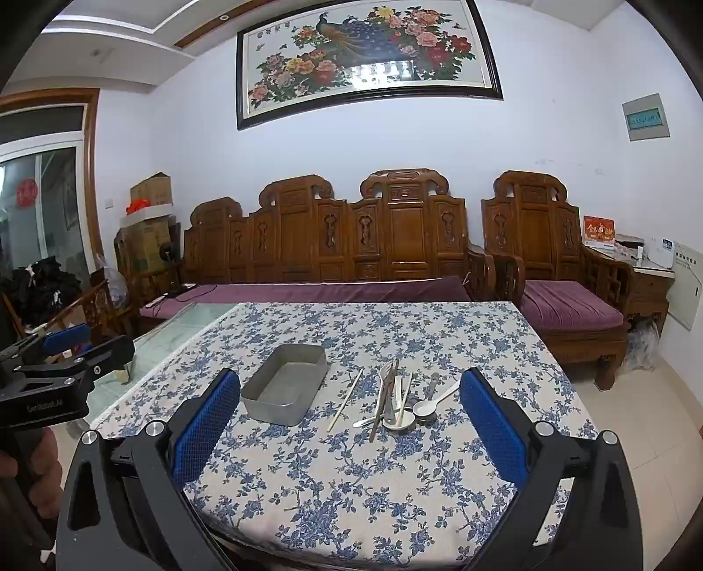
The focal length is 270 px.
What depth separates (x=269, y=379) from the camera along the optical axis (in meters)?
0.572

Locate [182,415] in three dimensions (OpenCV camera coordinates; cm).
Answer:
(-5.8, 4.1, 7.4)

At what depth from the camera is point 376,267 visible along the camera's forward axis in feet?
5.144

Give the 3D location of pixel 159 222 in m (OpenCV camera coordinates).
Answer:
(-1.555, -0.608, 1.756)

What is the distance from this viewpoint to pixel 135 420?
16.58 inches

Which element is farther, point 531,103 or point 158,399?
point 531,103

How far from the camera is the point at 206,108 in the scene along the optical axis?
156.5cm

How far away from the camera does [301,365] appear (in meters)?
0.627

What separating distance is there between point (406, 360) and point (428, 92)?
155.8 cm

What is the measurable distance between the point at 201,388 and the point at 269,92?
1888 mm

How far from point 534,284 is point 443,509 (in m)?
1.348

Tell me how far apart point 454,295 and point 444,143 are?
91.0 centimetres

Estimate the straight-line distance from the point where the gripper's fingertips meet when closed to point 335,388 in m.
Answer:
0.443

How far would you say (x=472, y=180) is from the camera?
1377 mm

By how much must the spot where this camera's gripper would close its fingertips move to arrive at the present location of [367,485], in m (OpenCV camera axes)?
(0.024, 0.234, 0.191)

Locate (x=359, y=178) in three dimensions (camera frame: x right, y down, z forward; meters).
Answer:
(0.056, -0.719, 1.545)

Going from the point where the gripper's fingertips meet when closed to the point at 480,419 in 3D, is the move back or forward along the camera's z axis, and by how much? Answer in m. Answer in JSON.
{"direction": "back", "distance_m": 0.038}

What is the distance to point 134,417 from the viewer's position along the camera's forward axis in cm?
43.1

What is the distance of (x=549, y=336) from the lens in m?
0.860

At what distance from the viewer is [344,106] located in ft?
4.596

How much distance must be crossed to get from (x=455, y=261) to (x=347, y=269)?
636 mm

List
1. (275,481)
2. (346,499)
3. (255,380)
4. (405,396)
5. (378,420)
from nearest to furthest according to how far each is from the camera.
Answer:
(346,499) → (275,481) → (378,420) → (405,396) → (255,380)

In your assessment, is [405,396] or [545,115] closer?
[405,396]

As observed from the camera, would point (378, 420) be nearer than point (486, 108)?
Yes

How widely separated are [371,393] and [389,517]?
0.271 meters

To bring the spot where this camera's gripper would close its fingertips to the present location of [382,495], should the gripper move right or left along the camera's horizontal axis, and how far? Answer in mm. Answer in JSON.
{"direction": "right", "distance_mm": 44}

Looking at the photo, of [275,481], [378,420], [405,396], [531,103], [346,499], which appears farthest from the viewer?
[531,103]
